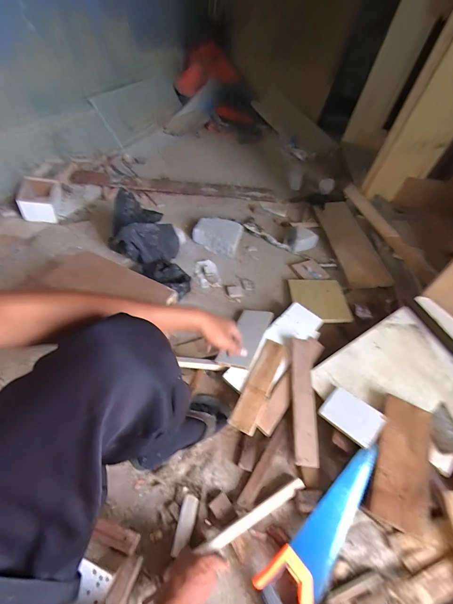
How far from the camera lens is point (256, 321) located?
92.9cm

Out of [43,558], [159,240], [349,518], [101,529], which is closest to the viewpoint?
[43,558]

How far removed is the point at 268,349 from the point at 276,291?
0.356m

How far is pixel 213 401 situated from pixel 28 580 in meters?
0.494

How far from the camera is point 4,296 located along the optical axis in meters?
0.308

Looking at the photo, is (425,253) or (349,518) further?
(425,253)

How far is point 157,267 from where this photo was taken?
104.0cm

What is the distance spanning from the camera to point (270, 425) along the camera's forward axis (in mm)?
722

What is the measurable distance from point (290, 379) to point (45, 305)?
0.656 meters

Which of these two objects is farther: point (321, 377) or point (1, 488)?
point (321, 377)

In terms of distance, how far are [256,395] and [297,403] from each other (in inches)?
4.53

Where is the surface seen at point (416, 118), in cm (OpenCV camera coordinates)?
(95.9, -92.6, 139.7)

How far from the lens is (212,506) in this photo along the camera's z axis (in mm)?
645

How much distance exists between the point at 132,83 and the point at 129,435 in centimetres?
282.8

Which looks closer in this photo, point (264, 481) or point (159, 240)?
point (264, 481)

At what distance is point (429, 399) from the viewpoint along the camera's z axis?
77.1 centimetres

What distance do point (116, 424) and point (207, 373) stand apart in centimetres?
55.6

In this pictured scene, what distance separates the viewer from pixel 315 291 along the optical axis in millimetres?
1106

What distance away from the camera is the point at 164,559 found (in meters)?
0.590

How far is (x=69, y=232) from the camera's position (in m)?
1.186

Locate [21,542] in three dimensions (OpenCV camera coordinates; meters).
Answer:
(-0.220, 0.259, 0.298)

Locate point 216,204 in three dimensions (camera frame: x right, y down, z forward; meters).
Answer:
(-0.053, -0.508, 1.439)

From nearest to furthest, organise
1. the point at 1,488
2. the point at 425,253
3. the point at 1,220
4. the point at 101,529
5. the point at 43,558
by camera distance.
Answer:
the point at 1,488 < the point at 43,558 < the point at 101,529 < the point at 1,220 < the point at 425,253
